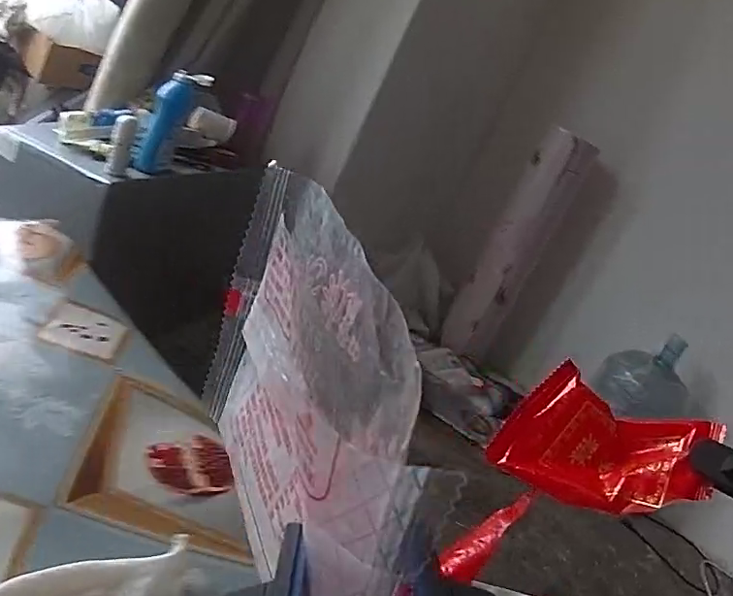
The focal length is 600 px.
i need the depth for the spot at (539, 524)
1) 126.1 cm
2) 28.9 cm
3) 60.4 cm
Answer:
1) 126.1 cm
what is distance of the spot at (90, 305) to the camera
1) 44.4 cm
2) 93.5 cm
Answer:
1) 44.4 cm
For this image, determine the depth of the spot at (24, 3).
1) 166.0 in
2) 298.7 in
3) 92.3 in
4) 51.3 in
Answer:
4) 51.3 in
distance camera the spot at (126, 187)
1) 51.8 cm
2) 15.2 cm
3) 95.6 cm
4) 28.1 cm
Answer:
3) 95.6 cm
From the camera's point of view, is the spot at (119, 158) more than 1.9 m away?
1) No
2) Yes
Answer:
1) No
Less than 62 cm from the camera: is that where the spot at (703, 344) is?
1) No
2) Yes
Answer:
1) No
